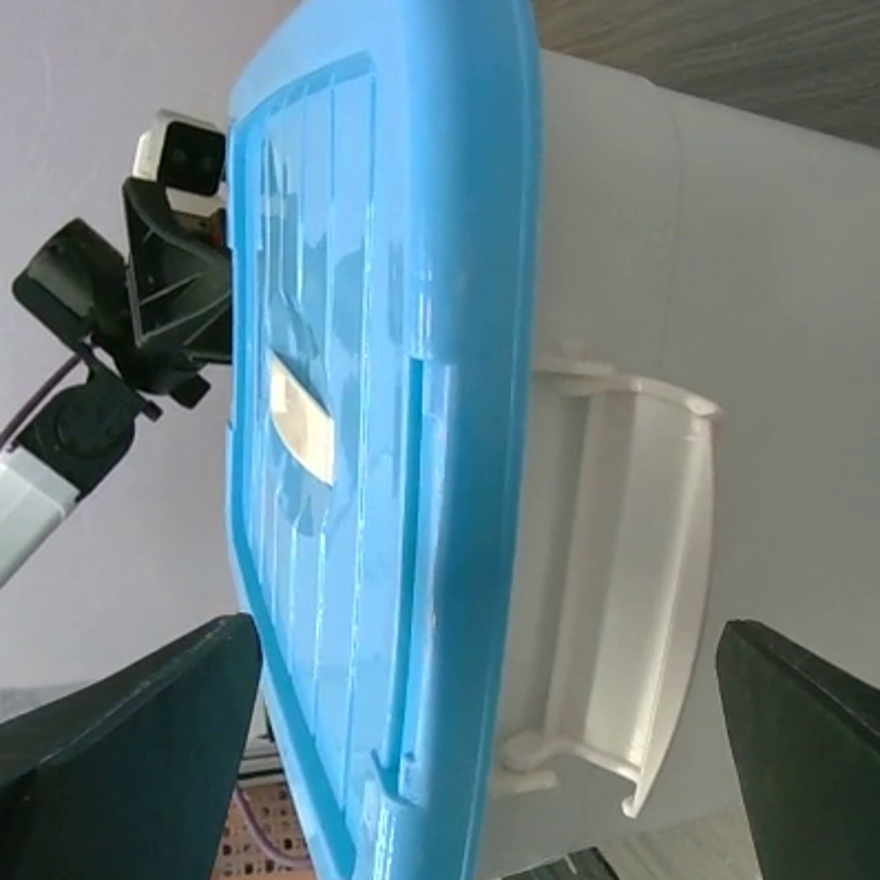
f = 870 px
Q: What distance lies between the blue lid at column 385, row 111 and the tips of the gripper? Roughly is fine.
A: 9 cm.
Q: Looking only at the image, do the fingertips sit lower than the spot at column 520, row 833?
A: No.
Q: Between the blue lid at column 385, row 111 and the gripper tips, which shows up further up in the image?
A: The blue lid at column 385, row 111.
